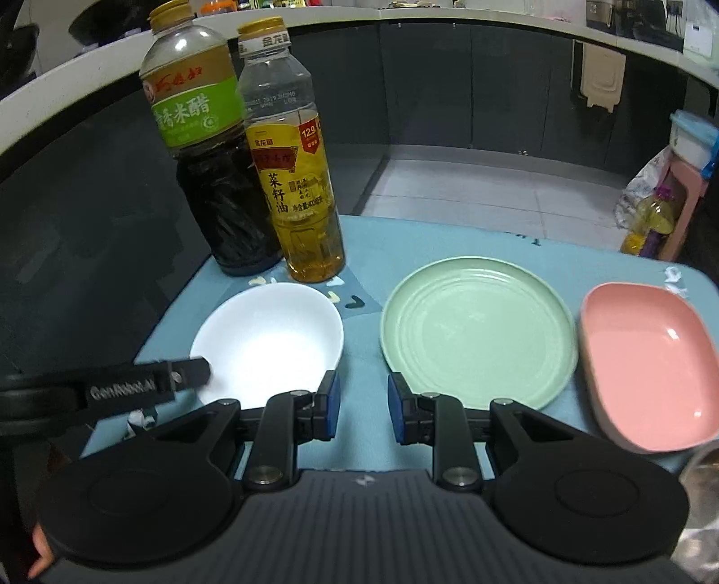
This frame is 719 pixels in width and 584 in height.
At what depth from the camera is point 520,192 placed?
51.89 inches

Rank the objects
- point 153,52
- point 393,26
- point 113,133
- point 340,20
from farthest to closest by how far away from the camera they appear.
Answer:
point 393,26 > point 340,20 > point 113,133 > point 153,52

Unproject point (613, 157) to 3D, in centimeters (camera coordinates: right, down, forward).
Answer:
(120.4, -67.4, 115.8)

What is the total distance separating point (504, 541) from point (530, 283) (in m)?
0.26

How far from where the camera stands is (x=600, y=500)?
0.130 feet

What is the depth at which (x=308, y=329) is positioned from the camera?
0.23 metres

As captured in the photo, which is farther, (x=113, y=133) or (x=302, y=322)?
(x=113, y=133)

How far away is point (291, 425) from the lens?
79 mm

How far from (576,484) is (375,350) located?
0.666 feet

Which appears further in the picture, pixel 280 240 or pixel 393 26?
pixel 393 26

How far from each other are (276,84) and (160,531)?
0.23 metres

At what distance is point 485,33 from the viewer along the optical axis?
98.9 cm

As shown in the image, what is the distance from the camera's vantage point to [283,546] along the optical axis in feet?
0.13

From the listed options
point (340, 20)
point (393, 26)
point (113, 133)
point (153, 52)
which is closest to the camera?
point (153, 52)

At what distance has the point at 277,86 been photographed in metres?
0.18

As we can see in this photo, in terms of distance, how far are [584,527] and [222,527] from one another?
0.191ft

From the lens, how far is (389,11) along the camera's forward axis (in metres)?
1.02

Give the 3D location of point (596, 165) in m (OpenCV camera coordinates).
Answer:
(1.142, -0.644, 1.233)

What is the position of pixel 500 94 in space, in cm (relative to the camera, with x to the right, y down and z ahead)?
(61.0, -89.8, 118.1)

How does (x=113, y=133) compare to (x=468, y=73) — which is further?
(x=468, y=73)

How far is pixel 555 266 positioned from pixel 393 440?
219 mm

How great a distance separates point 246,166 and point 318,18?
714mm

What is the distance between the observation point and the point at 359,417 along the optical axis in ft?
0.69
